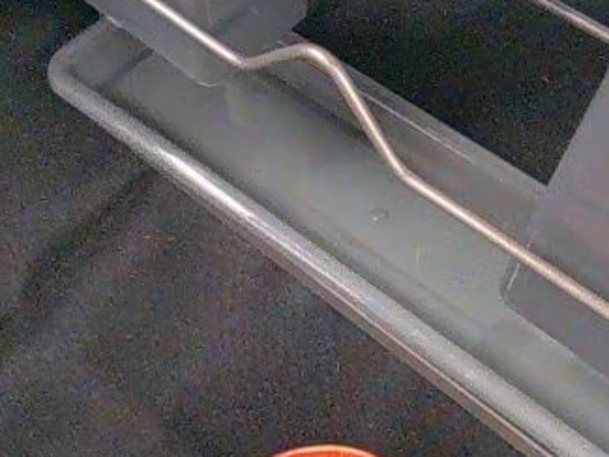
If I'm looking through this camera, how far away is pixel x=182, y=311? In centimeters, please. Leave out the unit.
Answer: 21.8
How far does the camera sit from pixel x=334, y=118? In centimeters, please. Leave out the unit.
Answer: 24.6
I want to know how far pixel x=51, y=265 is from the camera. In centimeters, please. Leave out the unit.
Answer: 22.4
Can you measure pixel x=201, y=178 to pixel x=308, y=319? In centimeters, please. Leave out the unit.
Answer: 5.4
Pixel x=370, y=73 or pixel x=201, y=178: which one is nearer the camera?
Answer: pixel x=201, y=178
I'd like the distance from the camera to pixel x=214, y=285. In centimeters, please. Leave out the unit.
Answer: 22.2
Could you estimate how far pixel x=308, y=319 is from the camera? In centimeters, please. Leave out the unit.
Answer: 21.7
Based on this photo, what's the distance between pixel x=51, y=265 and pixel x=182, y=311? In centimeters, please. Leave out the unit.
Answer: 4.4
